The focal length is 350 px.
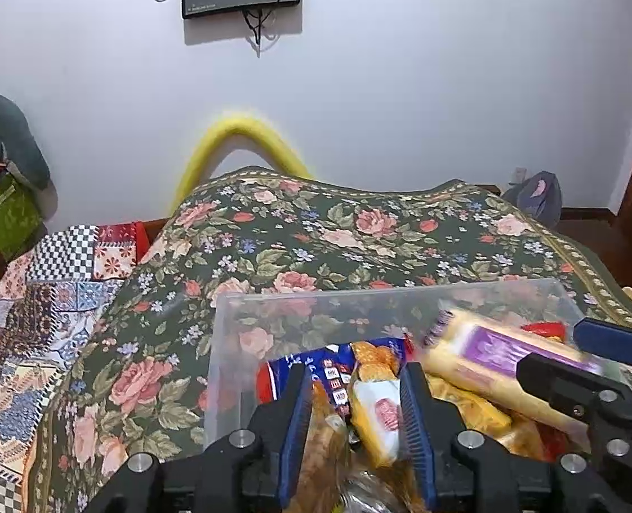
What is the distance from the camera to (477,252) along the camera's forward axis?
1.399ft

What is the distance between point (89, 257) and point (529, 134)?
5.648 ft

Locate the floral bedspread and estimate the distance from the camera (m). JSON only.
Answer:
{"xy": [357, 225], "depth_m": 0.491}

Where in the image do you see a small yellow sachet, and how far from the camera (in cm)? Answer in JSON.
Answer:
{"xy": [377, 417], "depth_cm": 15.0}

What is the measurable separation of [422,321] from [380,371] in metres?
0.056

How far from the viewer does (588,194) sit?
1.539m

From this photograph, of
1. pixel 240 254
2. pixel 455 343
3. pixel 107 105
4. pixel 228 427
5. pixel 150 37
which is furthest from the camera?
pixel 107 105

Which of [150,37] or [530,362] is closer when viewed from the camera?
[530,362]

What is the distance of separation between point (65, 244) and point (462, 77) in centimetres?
143.0

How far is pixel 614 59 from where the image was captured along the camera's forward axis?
103.9cm

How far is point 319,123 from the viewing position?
1.242 metres

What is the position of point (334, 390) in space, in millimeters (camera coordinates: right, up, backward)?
(9, -73, -180)

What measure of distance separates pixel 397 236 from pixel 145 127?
1.129 m

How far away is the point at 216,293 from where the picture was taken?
34.3 centimetres

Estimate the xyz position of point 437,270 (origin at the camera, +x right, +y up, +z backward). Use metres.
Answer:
(0.145, -0.016, -0.396)

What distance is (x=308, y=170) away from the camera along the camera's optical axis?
1.351 meters

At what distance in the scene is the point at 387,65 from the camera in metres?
1.126

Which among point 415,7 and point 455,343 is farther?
point 415,7

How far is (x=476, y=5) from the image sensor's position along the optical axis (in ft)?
3.188
